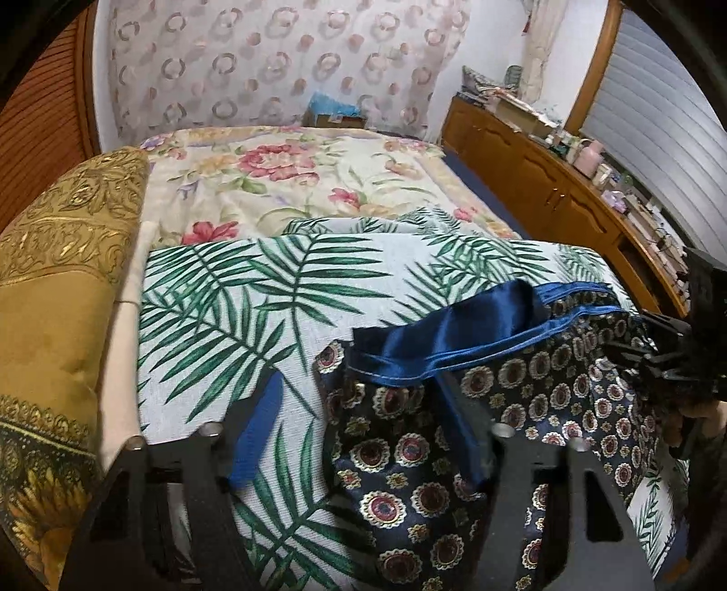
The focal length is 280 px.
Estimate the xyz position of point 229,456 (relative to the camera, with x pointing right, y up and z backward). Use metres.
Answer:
(-0.036, -0.043, -0.065)

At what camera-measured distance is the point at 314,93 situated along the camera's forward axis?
134.8cm

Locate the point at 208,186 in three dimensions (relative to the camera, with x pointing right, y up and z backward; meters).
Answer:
(-0.391, 0.314, -0.626)

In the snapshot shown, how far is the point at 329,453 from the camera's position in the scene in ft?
0.351

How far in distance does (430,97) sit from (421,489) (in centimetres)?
212.8

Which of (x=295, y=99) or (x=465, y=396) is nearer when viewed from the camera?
(x=465, y=396)

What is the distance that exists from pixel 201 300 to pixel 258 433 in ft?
0.289

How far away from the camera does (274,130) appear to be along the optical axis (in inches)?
36.98

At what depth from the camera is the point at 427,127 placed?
1.709 m

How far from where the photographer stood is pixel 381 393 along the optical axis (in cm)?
10.2

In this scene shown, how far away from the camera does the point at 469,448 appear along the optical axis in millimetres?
68

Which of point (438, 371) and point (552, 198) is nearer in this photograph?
point (438, 371)

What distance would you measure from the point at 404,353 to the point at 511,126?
177.8cm

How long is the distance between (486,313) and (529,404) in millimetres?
58

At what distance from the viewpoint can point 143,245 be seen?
13.3 cm

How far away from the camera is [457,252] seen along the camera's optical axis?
0.688ft

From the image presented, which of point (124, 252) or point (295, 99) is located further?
point (295, 99)

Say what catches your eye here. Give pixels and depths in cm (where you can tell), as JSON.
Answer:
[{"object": "bed", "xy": [459, 166], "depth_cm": 110.1}, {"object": "white palm-leaf sheet", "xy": [255, 291], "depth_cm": 14.9}, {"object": "cream floral bedspread", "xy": [291, 182], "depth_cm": 70.6}, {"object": "gold embroidered cushion", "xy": [59, 282]}]
